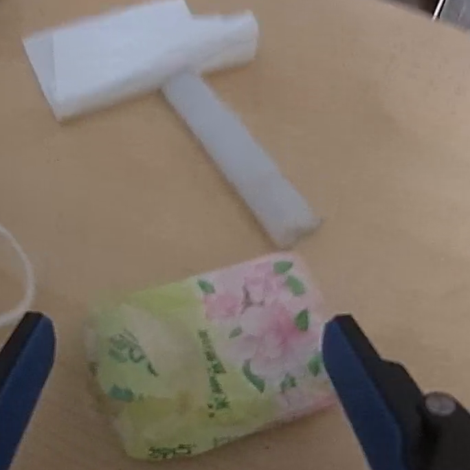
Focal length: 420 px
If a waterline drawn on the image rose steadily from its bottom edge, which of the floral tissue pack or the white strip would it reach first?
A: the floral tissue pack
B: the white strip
A
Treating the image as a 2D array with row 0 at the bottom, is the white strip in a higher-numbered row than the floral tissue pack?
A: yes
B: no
A
